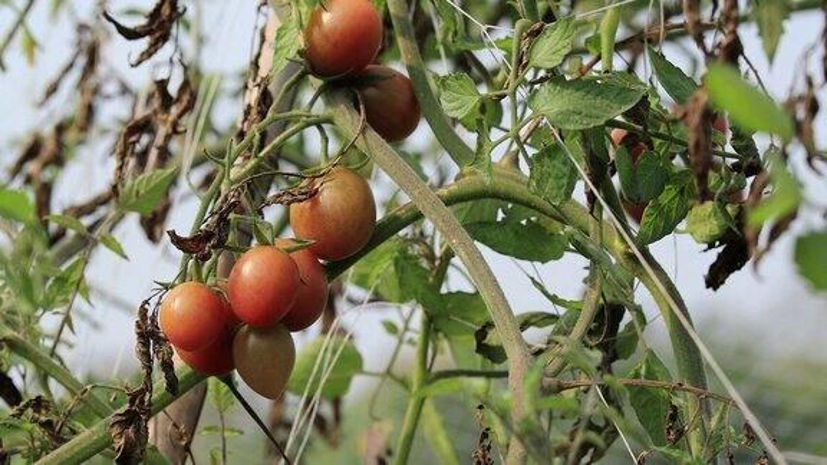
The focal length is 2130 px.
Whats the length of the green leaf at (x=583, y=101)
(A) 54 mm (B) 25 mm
A
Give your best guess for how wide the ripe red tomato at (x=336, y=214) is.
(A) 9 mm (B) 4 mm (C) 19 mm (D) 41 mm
D
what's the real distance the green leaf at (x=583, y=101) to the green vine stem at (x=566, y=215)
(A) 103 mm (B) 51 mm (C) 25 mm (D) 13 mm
A
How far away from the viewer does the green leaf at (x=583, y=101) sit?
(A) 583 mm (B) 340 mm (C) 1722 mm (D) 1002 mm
D
